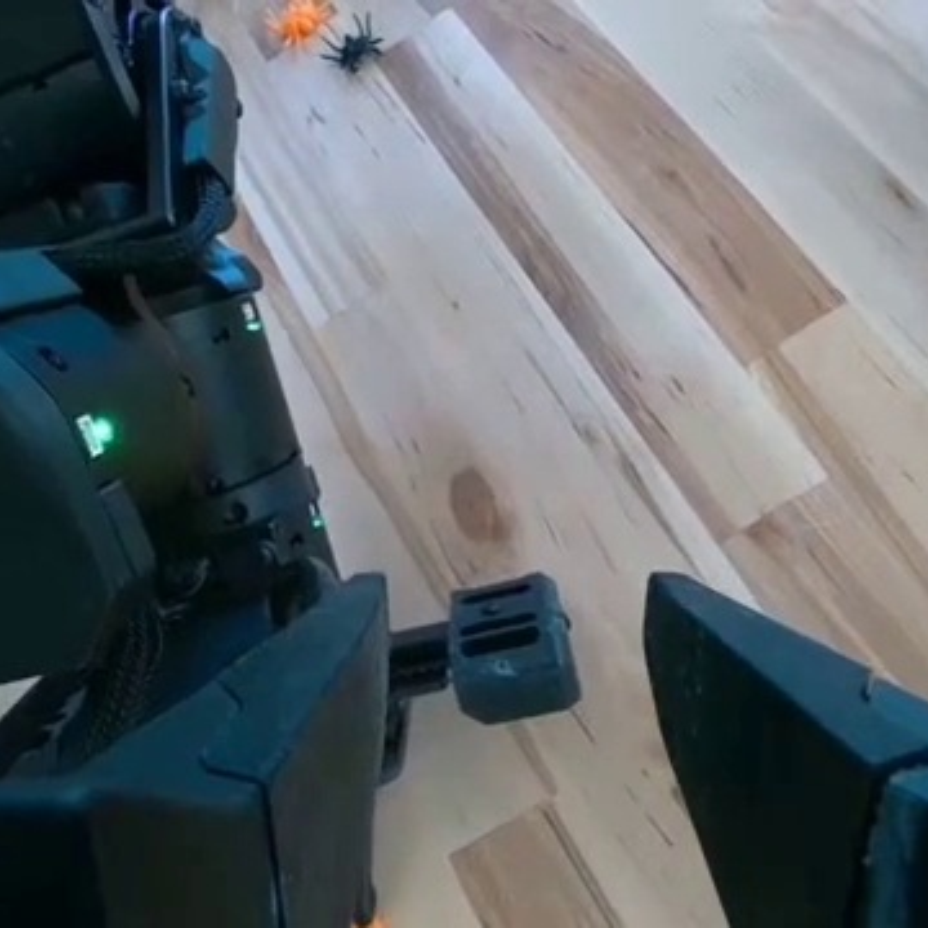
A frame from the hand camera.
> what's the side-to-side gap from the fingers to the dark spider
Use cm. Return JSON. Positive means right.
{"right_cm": -5.3}
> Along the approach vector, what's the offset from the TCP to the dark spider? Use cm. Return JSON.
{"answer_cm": 35.4}
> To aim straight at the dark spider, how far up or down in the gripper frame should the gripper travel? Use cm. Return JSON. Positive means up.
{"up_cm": 10.5}
